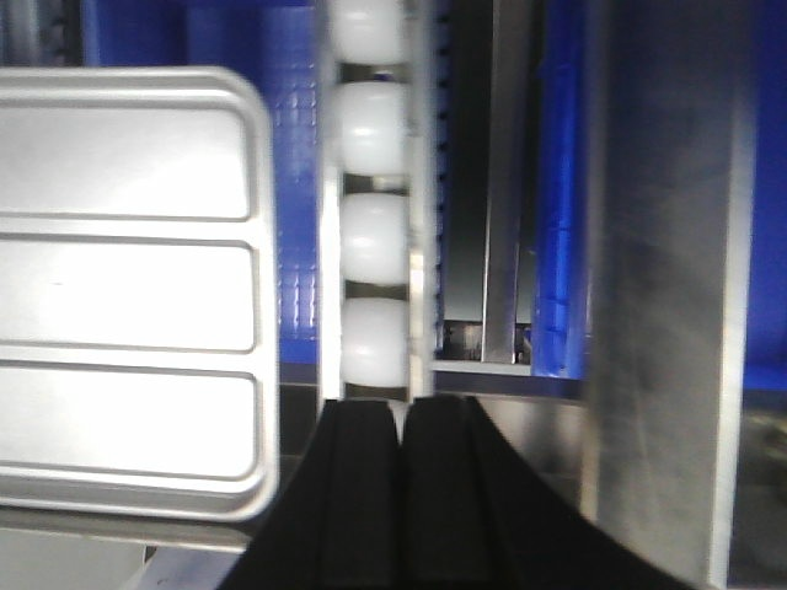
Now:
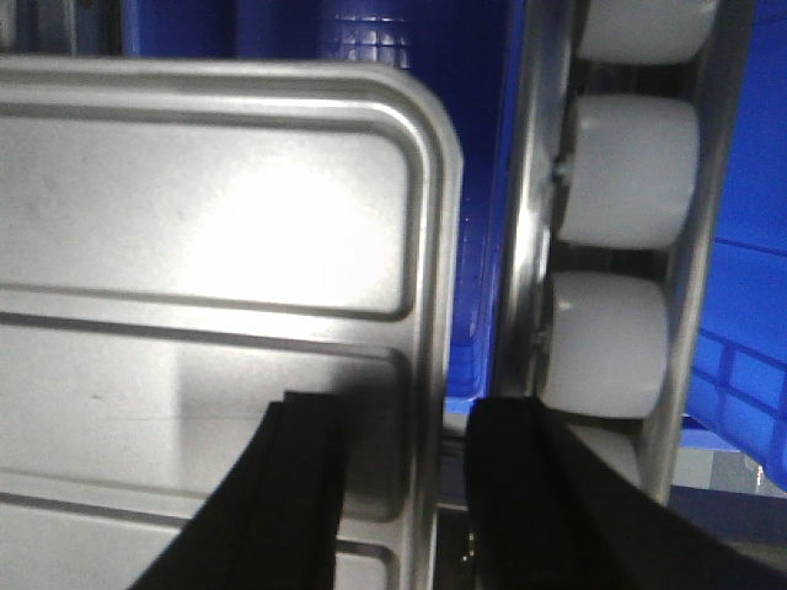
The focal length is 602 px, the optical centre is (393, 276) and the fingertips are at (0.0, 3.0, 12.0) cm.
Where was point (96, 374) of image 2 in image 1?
[57, 268]
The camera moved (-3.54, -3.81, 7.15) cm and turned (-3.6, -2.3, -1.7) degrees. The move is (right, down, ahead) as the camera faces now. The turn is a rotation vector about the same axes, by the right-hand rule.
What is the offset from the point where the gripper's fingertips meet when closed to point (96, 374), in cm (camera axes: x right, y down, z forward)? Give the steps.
In image 1: (57, 268)
Lens distortion: small
Without the rotation = (57, 268) rotated by (3.6, 2.3, 1.7) degrees = (88, 221)
Parallax in y = 221 - 374 = -153 px
Pixels from centre = 221 - 276 = -55 px
Depth = (focal length * move down - pixels from centre * move ahead) / parallax = (602 * (-3.81) - (-55) * 7.15) / (-153) = (-2293.62 - (-393.25)) / (-153) = -1900.37 / (-153) = 12.4 cm
Right of the camera = (x - centre x) * depth / focal length = (96 - 393) * 12.4 / 602 = -6.1 cm
Down from the camera = (y - centre y) * depth / focal length = (374 - 276) * 12.4 / 602 = 2.0 cm
Offset = (right, down, depth) - fingertips = (-6.1, 2.0, 12.4) - (0.0, 3.0, 12.0) = (-6.1, -1.0, 0.4) cm
Between the fingers? no
